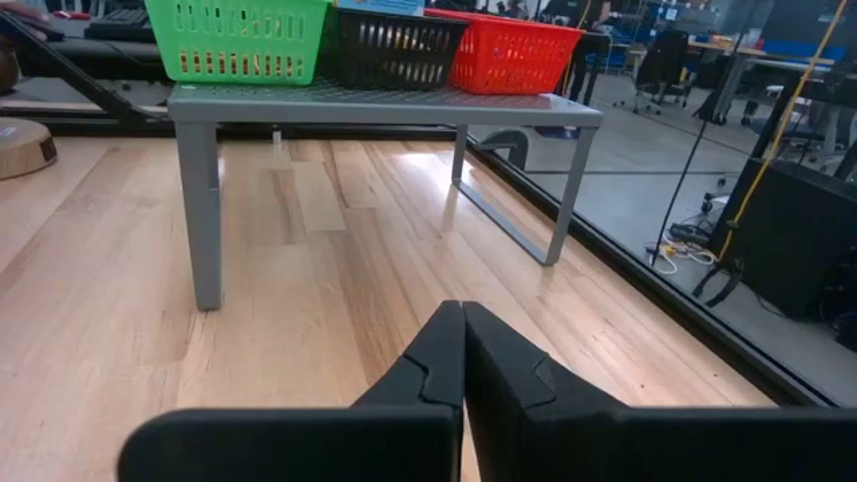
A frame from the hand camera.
### how much do we shift the wrist sideways to center the fingers on the black basket located at 388,51
Give it in mm. Just the number. Use signs: + is left.
41

### Is the green basket located at 230,40 on the gripper's right or left side?
left

### How far should you strafe to line up with the red basket located at 513,55 (mm)? Just the number. Count left as positive.
-65

### Looking through the wrist camera, do I go up or down to face the red basket located at 513,55 head-on?
up

